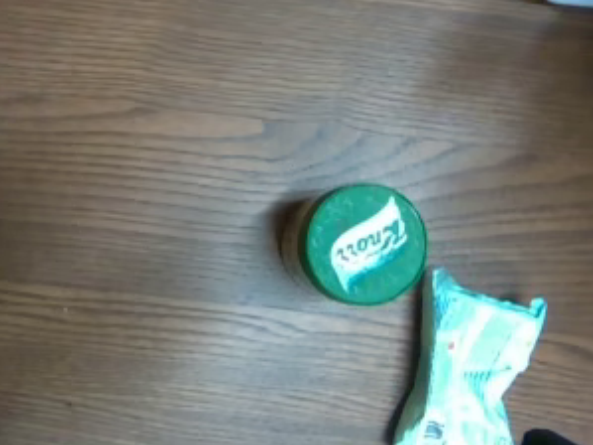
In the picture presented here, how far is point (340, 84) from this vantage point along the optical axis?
0.440 metres

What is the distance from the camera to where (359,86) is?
0.442 meters

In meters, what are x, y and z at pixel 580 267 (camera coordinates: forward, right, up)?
(0.463, 0.187, -0.030)

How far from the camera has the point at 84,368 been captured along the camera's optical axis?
401 millimetres

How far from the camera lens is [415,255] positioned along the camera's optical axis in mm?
350

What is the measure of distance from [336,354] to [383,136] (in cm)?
14.8

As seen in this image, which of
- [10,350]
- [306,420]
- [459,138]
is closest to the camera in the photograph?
[10,350]

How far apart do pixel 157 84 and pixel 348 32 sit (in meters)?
0.132

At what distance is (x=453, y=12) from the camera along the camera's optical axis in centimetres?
45.6

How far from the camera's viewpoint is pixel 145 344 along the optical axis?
1.340 feet

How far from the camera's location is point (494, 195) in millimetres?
455

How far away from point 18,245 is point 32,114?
0.283ft

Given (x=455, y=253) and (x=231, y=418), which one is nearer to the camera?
(x=231, y=418)

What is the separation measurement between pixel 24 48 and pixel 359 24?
0.224m

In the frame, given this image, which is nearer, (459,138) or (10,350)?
(10,350)

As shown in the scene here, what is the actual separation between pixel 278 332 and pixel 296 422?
2.33 inches

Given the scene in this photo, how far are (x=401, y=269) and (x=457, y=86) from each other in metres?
0.165

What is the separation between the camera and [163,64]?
419mm

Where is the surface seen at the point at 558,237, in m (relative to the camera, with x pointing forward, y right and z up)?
(0.461, 0.173, -0.010)

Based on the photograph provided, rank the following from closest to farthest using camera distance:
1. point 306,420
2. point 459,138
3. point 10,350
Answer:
point 10,350 < point 306,420 < point 459,138

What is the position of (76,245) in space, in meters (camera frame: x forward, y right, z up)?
(0.403, -0.143, -0.015)

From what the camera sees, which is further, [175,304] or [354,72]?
[354,72]

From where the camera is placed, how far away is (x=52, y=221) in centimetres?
40.1
